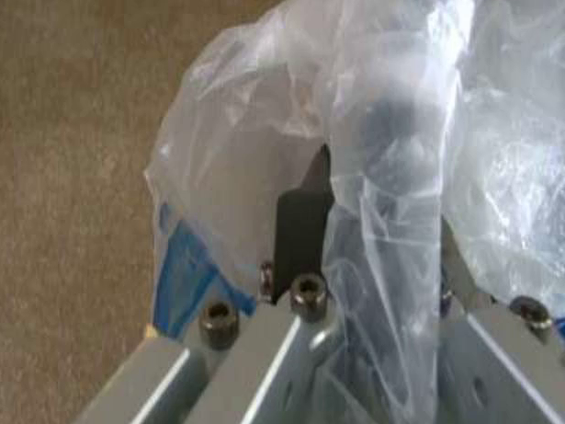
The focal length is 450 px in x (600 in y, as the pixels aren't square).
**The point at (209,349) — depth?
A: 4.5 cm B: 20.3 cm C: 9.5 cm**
C

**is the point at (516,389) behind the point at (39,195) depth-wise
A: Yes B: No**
B

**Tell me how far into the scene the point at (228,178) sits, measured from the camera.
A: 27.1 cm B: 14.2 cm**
B

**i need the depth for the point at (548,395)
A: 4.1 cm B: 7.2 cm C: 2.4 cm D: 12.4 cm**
B

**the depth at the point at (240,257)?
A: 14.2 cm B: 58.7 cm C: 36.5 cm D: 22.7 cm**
A

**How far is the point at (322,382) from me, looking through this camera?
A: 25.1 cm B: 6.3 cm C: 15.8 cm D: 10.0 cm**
D

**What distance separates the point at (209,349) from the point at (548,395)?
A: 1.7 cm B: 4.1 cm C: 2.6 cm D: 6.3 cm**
D

